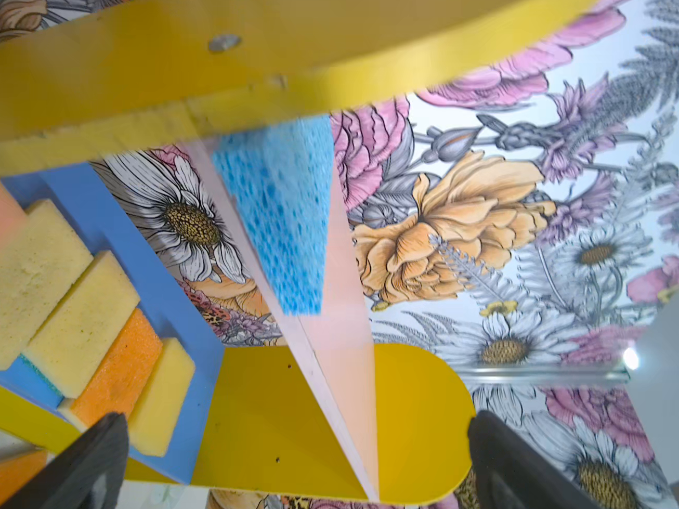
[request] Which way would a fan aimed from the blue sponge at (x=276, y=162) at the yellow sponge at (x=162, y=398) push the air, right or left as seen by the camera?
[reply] Left
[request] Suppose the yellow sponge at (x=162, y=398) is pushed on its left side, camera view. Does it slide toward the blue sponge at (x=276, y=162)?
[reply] Yes
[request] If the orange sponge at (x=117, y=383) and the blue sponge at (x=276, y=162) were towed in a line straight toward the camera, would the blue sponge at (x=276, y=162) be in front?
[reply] Yes
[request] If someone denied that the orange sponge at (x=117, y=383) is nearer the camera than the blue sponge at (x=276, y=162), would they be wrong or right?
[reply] Right
